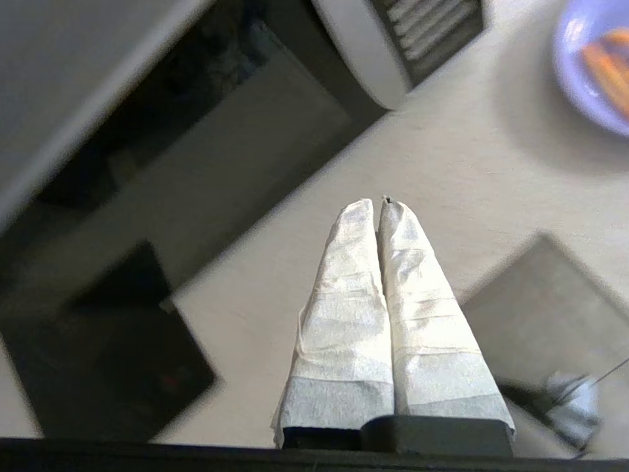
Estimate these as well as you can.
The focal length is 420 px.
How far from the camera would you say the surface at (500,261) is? about 40.5 centimeters
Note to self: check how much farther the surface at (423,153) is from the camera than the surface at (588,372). about 8.0 centimeters
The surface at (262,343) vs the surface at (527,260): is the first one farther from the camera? yep
